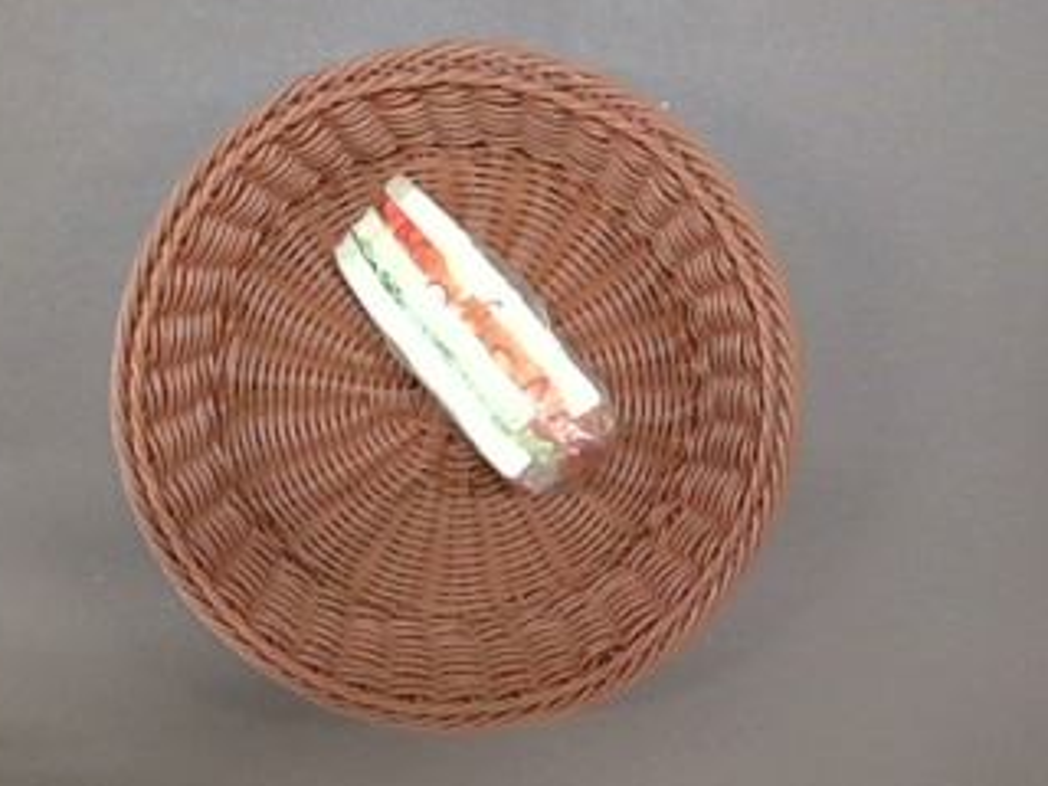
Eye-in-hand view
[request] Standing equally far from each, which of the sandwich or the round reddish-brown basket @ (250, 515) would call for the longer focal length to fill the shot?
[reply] the sandwich
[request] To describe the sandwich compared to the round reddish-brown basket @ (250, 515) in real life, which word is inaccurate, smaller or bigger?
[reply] bigger
